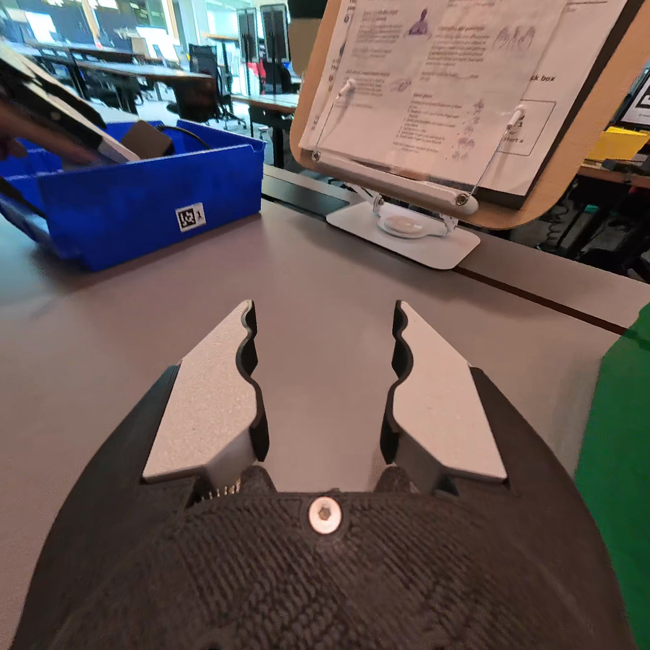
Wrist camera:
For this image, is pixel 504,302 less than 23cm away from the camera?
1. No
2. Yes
1
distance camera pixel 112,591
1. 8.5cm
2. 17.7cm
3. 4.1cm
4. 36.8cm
3
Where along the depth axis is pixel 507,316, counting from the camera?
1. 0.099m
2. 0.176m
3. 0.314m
3
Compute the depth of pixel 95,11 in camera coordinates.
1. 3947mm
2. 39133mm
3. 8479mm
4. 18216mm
1
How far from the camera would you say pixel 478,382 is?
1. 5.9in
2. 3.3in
2
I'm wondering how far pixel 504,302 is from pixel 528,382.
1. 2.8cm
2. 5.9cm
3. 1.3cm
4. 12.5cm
4
